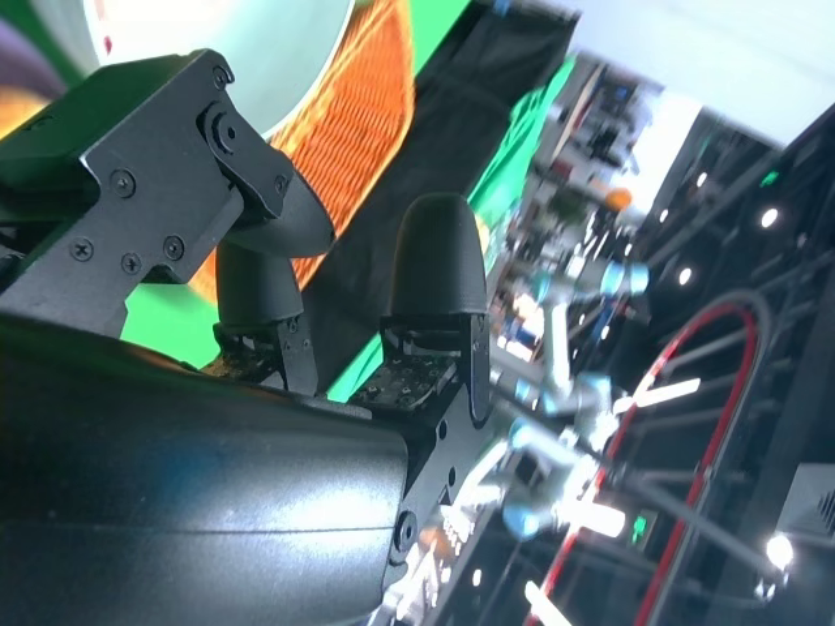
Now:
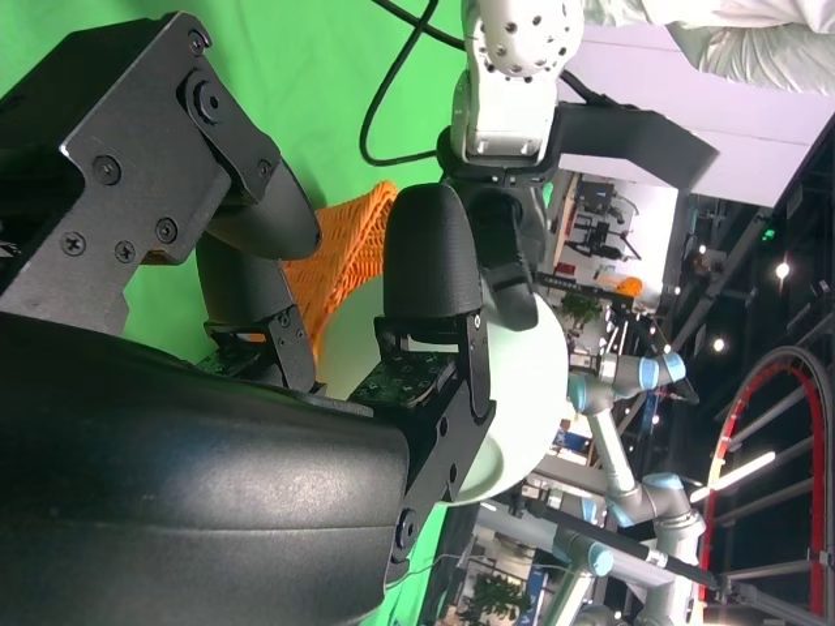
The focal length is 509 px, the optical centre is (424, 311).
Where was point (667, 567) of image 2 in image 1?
[575, 448]
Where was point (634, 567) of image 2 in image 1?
[547, 446]
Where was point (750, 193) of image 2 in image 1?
[769, 127]
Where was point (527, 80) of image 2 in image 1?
out of view
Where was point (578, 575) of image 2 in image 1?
[496, 443]
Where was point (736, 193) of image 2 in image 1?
[755, 124]
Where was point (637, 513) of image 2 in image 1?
[563, 405]
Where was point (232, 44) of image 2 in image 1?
out of view
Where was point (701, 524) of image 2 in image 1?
[615, 427]
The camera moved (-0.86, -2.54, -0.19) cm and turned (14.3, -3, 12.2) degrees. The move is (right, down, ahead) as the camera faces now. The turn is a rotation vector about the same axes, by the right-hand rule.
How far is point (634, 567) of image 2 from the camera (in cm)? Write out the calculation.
In image 1: (547, 446)
Lens distortion: small
Corrected for the turn = (547, 446) rotated by (-14.3, 3, -12.2) degrees = (633, 560)
Shift in y = 560 - 567 = -7 px, too small to triangulate
Depth by eye ≈ 151.3 cm
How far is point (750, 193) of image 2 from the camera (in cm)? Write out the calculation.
In image 1: (769, 127)
Lens distortion: small
Corrected for the turn = (769, 127) rotated by (-14.3, 3, -12.2) degrees = (750, 189)
Shift in y = 189 - 193 = -4 px, too small to triangulate
Depth by eye ≈ 269.3 cm
